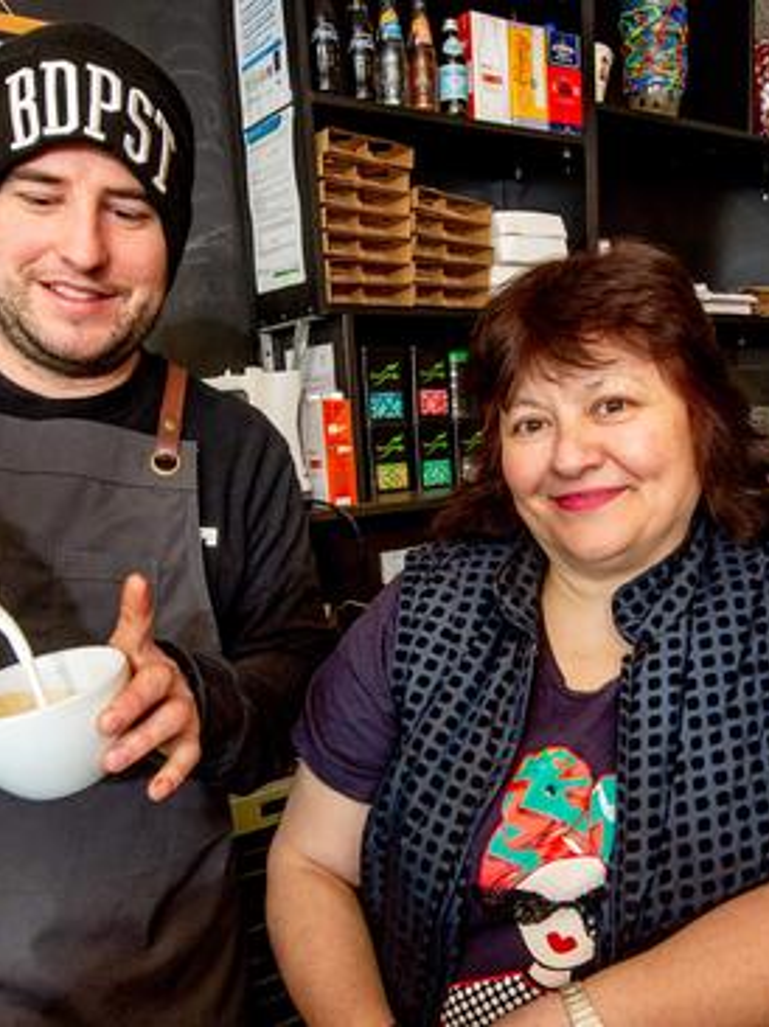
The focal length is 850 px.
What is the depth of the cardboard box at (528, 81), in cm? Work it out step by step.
Edges: (526, 24), (529, 126)
True span ≈ 28.3 cm
Span in the image = sqrt((529 - 526)^2 + (126 - 24)^2) = 102 px
Distance from the camera = focal length * true span / span in the image = 850 * 28.3 / 102 = 235.8 cm
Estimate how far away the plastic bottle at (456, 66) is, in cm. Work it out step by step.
Edges: (454, 16), (453, 115)
True span ≈ 26.0 cm
Span in the image = sqrt((454 - 453)^2 + (115 - 16)^2) = 99 px
Distance from the camera = focal length * true span / span in the image = 850 * 26.0 / 99 = 223.2 cm
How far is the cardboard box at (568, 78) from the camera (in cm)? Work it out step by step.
Edges: (566, 31), (565, 130)
True span ≈ 28.4 cm
Span in the image = sqrt((566 - 565)^2 + (130 - 31)^2) = 99 px
Distance from the camera = focal length * true span / span in the image = 850 * 28.4 / 99 = 243.8 cm
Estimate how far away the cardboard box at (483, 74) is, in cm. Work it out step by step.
Edges: (484, 13), (487, 122)
True span ≈ 29.1 cm
Span in the image = sqrt((487 - 484)^2 + (122 - 13)^2) = 109 px
Distance from the camera = focal length * true span / span in the image = 850 * 29.1 / 109 = 226.9 cm
